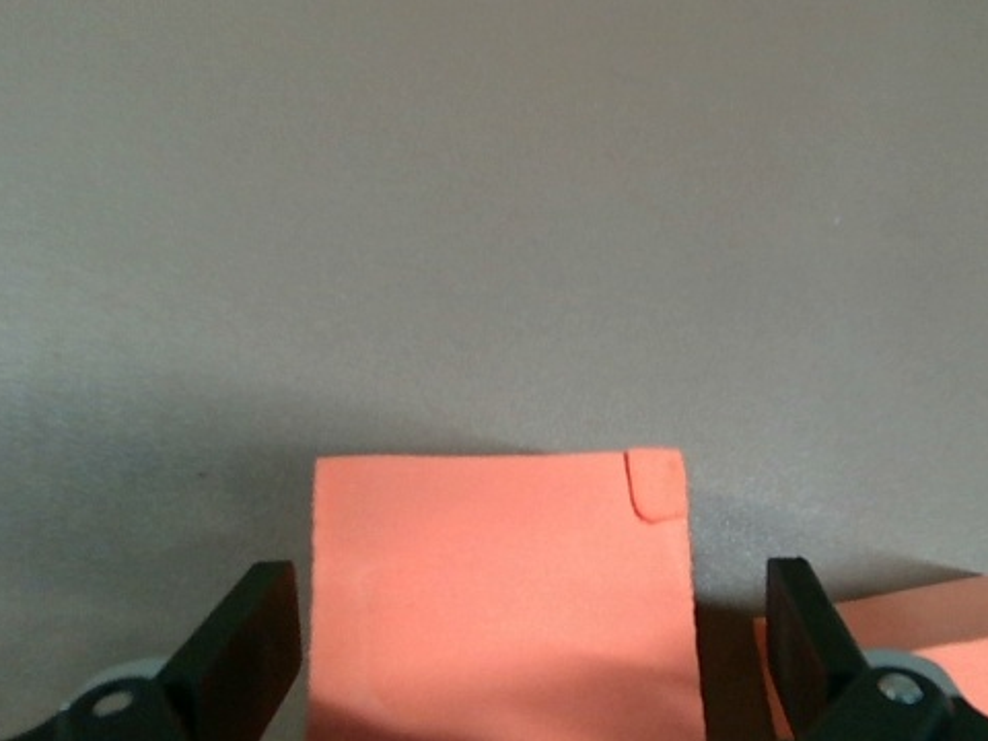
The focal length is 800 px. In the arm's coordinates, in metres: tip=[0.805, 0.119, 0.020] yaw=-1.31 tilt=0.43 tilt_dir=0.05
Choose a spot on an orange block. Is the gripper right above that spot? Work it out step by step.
Orange block: pixel (505, 610)
Where the gripper would land: (532, 573)
Offset right in the picture ≈ -0.006 m
Offset up in the picture ≈ -0.004 m
Picture right, in the arm's axes = (cos(yaw), sin(yaw)) = (cos(-1.31), sin(-1.31)) = (0.258, -0.966)
Picture up, in the arm's axes = (-sin(yaw), cos(yaw)) = (0.966, 0.258)
Move = offset right × picture right + offset up × picture up = -0.006 × (0.258, -0.966) + (-0.004) × (0.966, 0.258) = (-0.005, 0.005) m
New position = tip + move = (0.805, 0.119) + (-0.005, 0.005) = (0.800, 0.124) m
Length of the move = √((-0.005)² + 0.005²) = 0.007 m
Lined up (within 0.02 m)? 0.007 < 0.02, so yes
